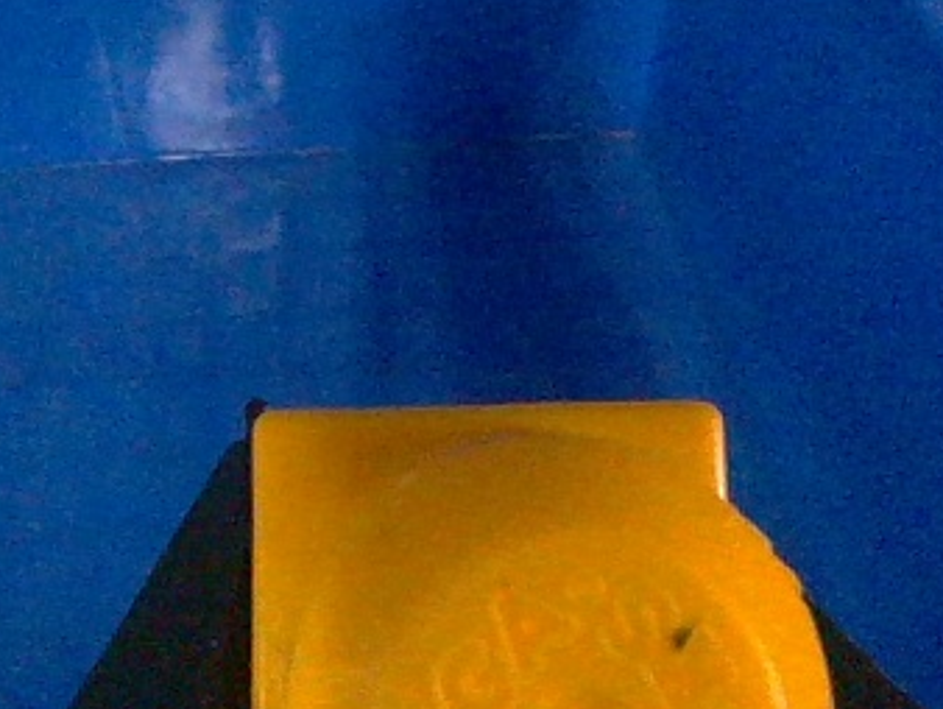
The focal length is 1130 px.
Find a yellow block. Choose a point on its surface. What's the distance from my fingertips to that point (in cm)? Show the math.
Where the fingertips would meet: at (431, 491), depth ≈ 10.0 cm
Yellow block: at (539, 662), depth ≈ 6.2 cm
Ahead = object depth - fingertip depth = 6.2 - 10.0 = -3.8 cm
Right of the fingertips ≈ 0.3 cm
Down from the fingertips ≈ 0.1 cm
Total distance = √(ahead² + right² + down²) = √((-3.8)² + 0.3² + 0.1²) = 3.8 cm
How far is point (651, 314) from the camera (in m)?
0.42
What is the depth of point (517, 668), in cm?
6.2
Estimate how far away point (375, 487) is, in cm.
7.3
